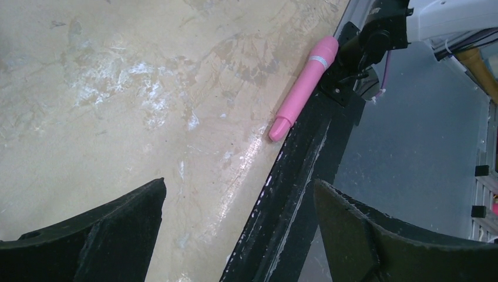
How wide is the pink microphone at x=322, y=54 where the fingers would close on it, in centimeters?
3.4 cm
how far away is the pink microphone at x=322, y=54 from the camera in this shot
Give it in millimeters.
446 mm
